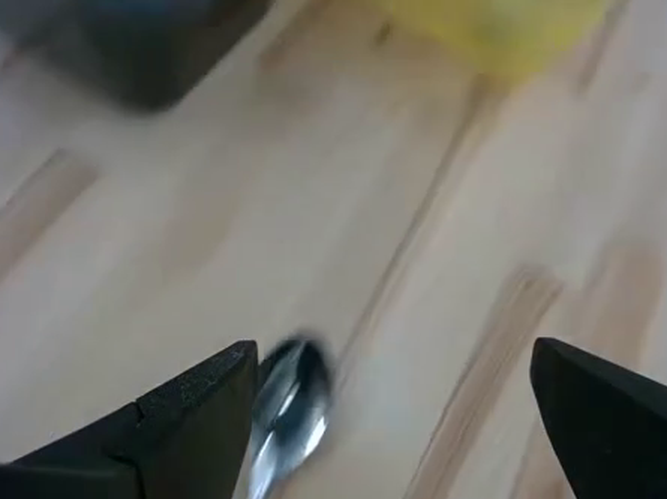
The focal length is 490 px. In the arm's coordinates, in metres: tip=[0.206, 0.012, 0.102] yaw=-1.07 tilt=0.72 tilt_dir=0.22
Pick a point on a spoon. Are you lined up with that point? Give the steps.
Spoon: pixel (284, 424)
Where the gripper would land if it went straight down: (322, 398)
Error right in the picture: about -0.015 m
Error up in the picture: about -0.010 m
Picture right, in the arm's axes = (cos(yaw), sin(yaw)) = (cos(-1.07), sin(-1.07)) = (0.480, -0.877)
Picture up, in the arm's axes = (-sin(yaw), cos(yaw)) = (0.877, 0.480)
Move = error right * picture right + error up * picture up = -0.015 * (0.480, -0.877) + (-0.010) * (0.877, 0.480) = (-0.016, 0.008) m
New position = tip + move = (0.206, 0.012) + (-0.016, 0.008) = (0.190, 0.020) m
Length of the move = sqrt((-0.016)^2 + 0.008^2) = 0.018 m
Lined up (within 0.02 m)? 0.018 < 0.02, so yes
